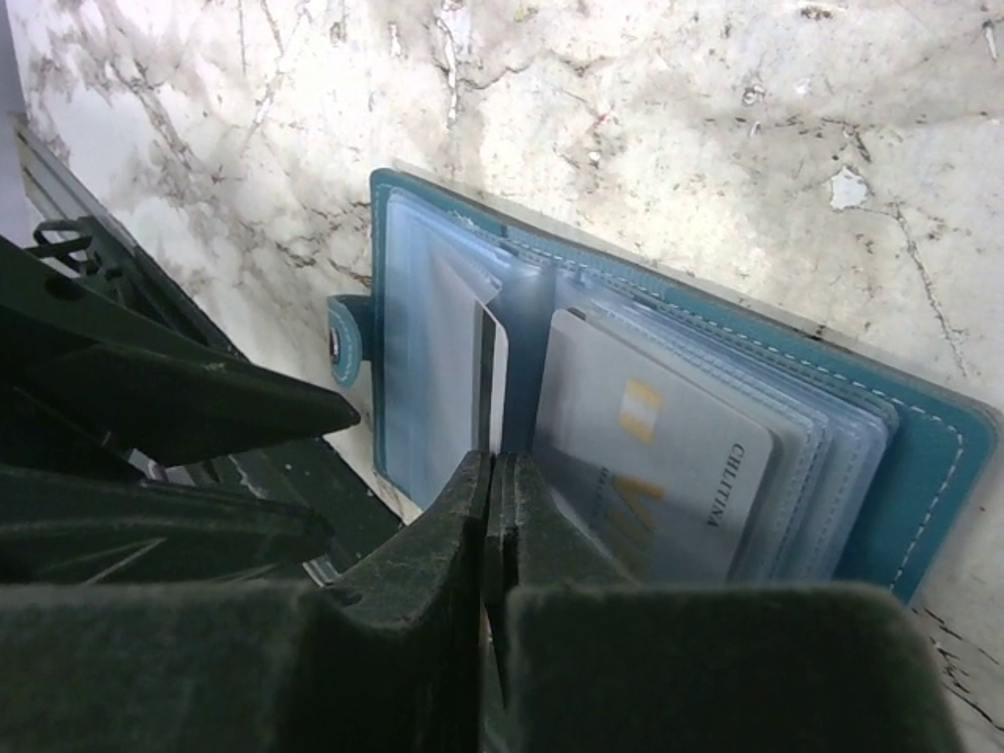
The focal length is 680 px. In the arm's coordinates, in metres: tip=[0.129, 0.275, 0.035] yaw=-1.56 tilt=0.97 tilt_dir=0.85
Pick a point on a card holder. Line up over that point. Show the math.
Card holder: pixel (905, 432)
Going straight down, the gripper lands at: (575, 436)
Offset right in the image ≈ 0.074 m
Offset up in the image ≈ 0.023 m
Image right, in the arm's axes = (cos(yaw), sin(yaw)) = (cos(-1.56), sin(-1.56)) = (0.011, -1.000)
Image up, in the arm's axes = (-sin(yaw), cos(yaw)) = (1.000, 0.011)
Move = offset right * image right + offset up * image up = 0.074 * (0.011, -1.000) + 0.023 * (1.000, 0.011) = (0.024, -0.074) m
New position = tip + move = (0.129, 0.275) + (0.024, -0.074) = (0.153, 0.201) m
Length of the move = sqrt(0.024^2 + (-0.074)^2) = 0.078 m
Lined up to begin with (within 0.02 m)? 0.078 >= 0.02, so no
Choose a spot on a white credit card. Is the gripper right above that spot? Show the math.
White credit card: pixel (651, 455)
Going straight down, the gripper lands at: (575, 436)
Offset right in the image ≈ 0.035 m
Offset up in the image ≈ 0.011 m, after correcting for the viewing angle (in raw pixels, the point is below the landing spot)
Image right, in the arm's axes = (cos(yaw), sin(yaw)) = (cos(-1.56), sin(-1.56)) = (0.011, -1.000)
Image up, in the arm's axes = (-sin(yaw), cos(yaw)) = (1.000, 0.011)
Move = offset right * image right + offset up * image up = 0.035 * (0.011, -1.000) + 0.011 * (1.000, 0.011) = (0.011, -0.035) m
New position = tip + move = (0.129, 0.275) + (0.011, -0.035) = (0.140, 0.240) m
Length of the move = sqrt(0.011^2 + (-0.035)^2) = 0.037 m
Lined up (within 0.02 m)? 0.037 >= 0.02, so no
